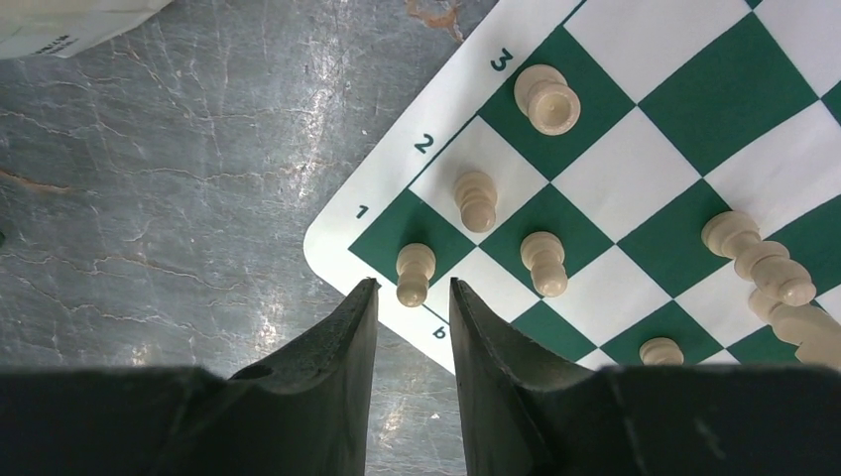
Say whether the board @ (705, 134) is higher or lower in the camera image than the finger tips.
Higher.
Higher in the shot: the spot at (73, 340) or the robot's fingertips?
The robot's fingertips.
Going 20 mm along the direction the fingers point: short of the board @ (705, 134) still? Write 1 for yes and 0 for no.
1
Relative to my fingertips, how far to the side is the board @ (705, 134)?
Right 98 mm.
